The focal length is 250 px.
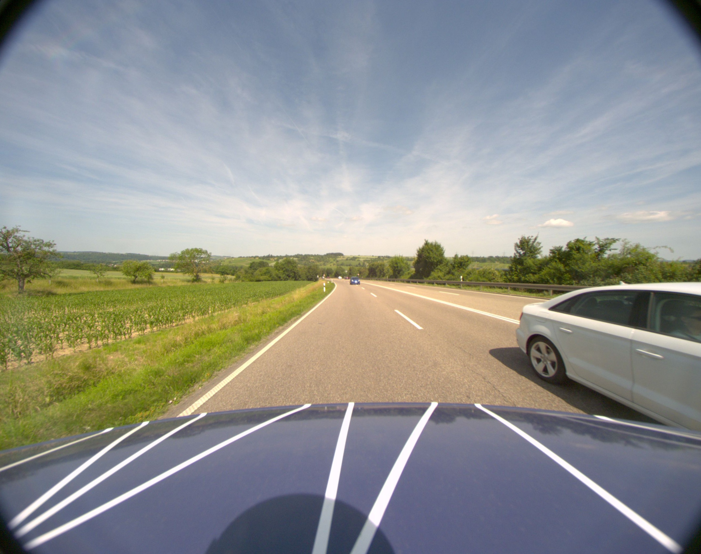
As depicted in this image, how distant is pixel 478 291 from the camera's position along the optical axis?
2280 centimetres

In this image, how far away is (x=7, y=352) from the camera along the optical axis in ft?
21.4

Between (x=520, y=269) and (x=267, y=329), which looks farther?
(x=520, y=269)

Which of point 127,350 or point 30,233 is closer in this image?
point 127,350

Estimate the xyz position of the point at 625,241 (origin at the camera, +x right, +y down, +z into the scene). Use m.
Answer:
(16.36, -2.25, 14.69)

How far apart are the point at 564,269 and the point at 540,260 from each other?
3.81 m

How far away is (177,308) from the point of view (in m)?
16.1

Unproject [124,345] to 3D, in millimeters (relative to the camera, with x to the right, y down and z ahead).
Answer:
(-7519, 2149, 8135)

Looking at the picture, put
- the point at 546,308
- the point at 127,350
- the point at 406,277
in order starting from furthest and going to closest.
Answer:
the point at 406,277 > the point at 127,350 > the point at 546,308

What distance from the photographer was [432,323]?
28.0ft

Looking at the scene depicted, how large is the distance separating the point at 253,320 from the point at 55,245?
29338mm

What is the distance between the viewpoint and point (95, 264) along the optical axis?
150ft

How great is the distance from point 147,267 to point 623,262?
248 ft

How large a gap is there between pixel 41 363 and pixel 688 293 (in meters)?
23.8

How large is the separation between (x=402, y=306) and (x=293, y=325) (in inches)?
263

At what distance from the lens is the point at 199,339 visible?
7.01 m

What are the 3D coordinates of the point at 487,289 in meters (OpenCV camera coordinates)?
(12.80, 0.96, 23.30)

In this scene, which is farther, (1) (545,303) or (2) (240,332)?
(2) (240,332)

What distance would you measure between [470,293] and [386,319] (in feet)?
51.2

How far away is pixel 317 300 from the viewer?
16926mm

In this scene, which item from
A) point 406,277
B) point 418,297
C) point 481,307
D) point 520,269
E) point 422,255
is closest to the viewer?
point 481,307

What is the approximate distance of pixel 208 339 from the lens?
7.10m

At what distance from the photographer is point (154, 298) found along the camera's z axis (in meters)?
23.3
